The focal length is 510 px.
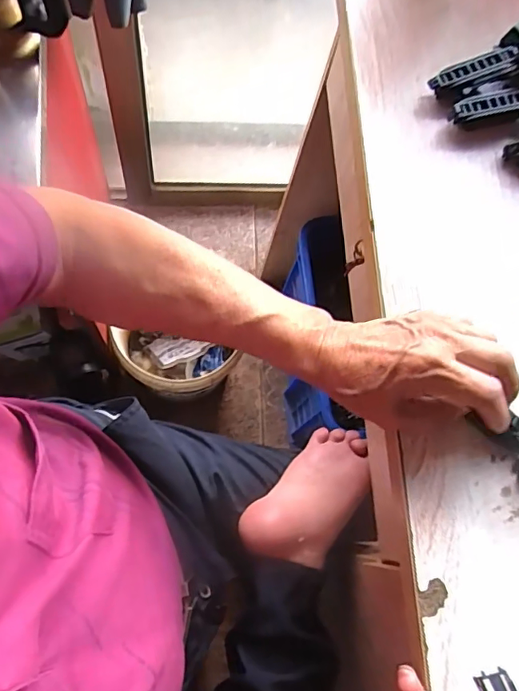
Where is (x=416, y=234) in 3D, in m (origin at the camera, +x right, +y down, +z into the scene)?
(0.134, -0.095, 0.478)

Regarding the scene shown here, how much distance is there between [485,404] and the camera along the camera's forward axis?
1.153 feet

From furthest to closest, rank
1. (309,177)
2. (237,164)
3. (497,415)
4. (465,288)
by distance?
(237,164) → (309,177) → (465,288) → (497,415)

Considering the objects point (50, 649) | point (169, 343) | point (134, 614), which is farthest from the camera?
point (169, 343)

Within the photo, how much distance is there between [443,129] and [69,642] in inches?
20.18

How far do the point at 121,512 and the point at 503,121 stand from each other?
475mm

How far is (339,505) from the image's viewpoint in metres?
0.556

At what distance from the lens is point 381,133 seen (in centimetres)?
49.0

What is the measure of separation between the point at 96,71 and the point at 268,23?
17.53 inches

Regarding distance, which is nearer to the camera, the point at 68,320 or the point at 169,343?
the point at 68,320

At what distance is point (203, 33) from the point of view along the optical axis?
1.338 m

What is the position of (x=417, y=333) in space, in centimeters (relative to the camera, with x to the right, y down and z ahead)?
(10.5, -0.6, 36.3)

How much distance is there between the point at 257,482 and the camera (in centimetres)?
57.9

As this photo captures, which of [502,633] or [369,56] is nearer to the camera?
[502,633]

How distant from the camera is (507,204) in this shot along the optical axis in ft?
1.585

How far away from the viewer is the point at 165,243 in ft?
1.221

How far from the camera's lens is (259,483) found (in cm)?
57.9

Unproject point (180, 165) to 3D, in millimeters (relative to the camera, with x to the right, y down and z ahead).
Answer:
(-222, -474, 1383)

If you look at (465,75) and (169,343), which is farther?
(169,343)

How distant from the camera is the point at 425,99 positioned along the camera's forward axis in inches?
19.99

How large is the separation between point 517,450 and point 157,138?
1.187 meters

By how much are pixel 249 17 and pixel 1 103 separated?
3.183 feet

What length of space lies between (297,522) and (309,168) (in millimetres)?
593
